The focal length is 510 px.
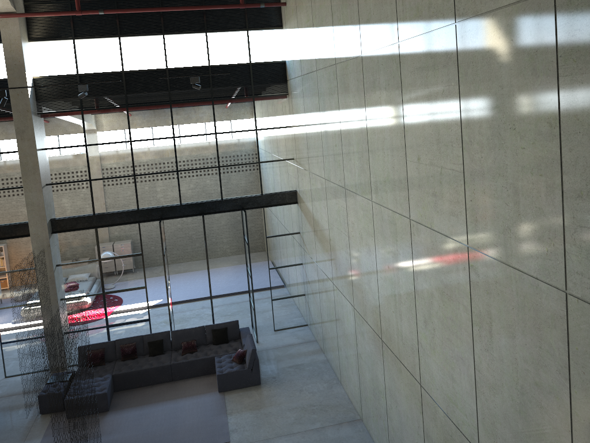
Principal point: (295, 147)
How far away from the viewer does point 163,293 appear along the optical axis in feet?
57.4

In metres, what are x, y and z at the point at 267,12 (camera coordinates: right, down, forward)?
(-0.74, -3.59, 13.44)

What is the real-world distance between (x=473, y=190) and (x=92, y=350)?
10.6 metres

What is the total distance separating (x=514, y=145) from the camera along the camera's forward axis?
4343 millimetres

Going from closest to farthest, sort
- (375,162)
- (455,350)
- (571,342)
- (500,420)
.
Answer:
(571,342) < (500,420) < (455,350) < (375,162)

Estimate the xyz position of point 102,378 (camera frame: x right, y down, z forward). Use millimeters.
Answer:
(-4337, 5183, 11378)

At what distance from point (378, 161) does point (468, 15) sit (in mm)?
3104

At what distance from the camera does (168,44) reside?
13.0 metres

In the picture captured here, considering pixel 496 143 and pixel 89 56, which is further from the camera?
pixel 89 56

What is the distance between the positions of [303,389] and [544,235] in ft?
28.0

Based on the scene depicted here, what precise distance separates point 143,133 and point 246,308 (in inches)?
257

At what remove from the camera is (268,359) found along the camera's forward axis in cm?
1246

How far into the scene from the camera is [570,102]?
366 centimetres

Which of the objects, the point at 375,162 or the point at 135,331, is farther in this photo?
the point at 135,331

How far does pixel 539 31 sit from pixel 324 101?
21.0 ft

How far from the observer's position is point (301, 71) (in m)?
12.0

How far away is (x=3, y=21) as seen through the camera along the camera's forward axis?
11.6 m

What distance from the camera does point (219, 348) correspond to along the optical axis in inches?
485

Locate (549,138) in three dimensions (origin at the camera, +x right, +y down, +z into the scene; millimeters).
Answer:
(1968, -73, 3911)

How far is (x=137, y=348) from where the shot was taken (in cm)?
1228

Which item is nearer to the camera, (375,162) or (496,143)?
(496,143)

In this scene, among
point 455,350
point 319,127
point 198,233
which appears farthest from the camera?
point 198,233

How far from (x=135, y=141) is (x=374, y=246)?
292 inches
